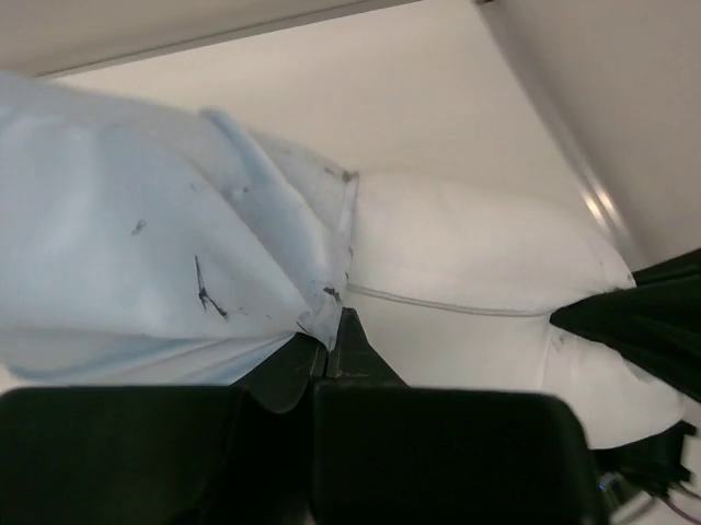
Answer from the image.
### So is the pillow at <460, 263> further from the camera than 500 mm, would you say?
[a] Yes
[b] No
b

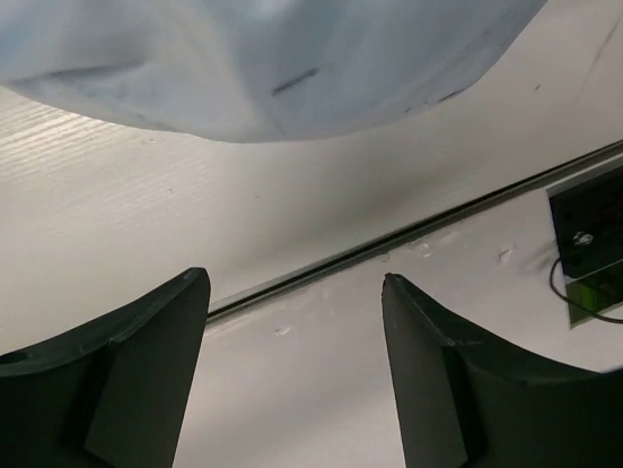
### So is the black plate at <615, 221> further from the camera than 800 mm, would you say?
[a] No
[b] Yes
a

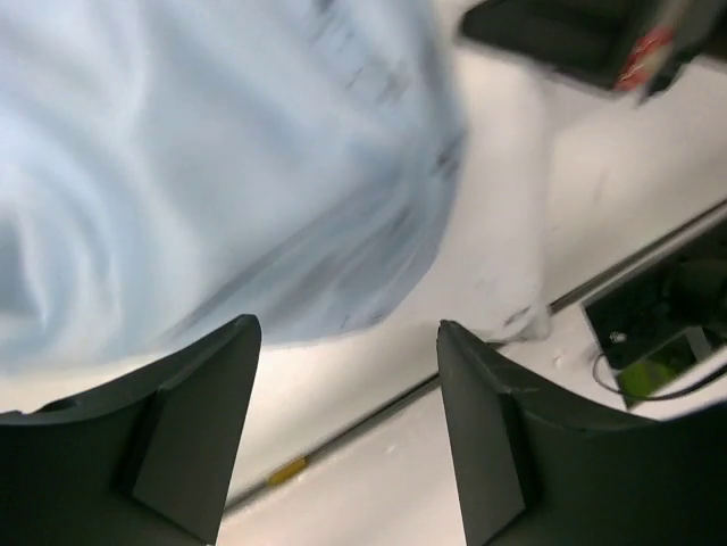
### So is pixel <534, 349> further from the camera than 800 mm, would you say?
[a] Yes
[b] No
b

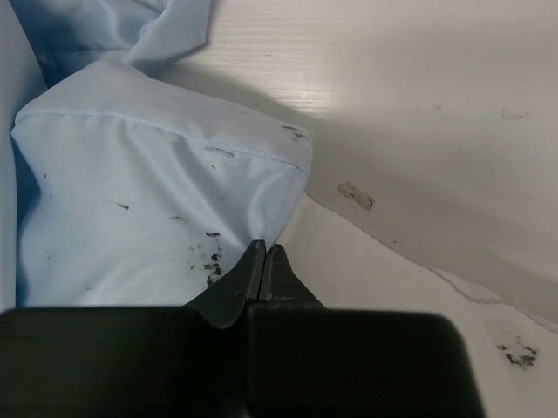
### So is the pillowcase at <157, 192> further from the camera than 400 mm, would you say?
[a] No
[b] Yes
a

